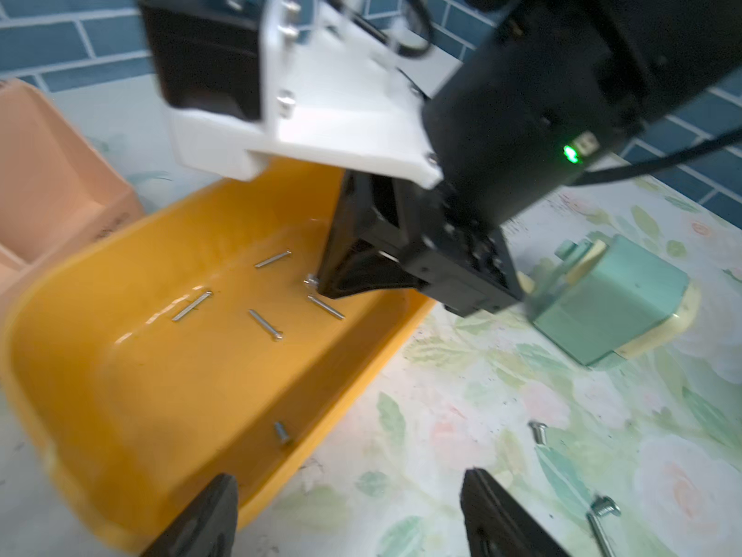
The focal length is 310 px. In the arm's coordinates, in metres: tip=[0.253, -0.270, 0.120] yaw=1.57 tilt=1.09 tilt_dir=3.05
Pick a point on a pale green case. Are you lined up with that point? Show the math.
Pale green case: at (609, 298)
Where the gripper would land if lowered vertically: (321, 500)
Offset right in the picture ≈ 0.191 m
Offset up in the picture ≈ 0.109 m
Picture right, in the arm's axes = (cos(yaw), sin(yaw)) = (cos(1.57), sin(1.57)) = (0.001, 1.000)
Picture up, in the arm's axes = (-sin(yaw), cos(yaw)) = (-1.000, 0.001)
Move = offset right * picture right + offset up * picture up = 0.191 * (0.001, 1.000) + 0.109 * (-1.000, 0.001) = (-0.109, 0.191) m
Target = tip + move = (0.253, -0.270) + (-0.109, 0.191) = (0.144, -0.079) m
Length of the move = sqrt((-0.109)^2 + 0.191^2) = 0.220 m
Lined up (within 0.02 m)? 0.220 >= 0.02, so no
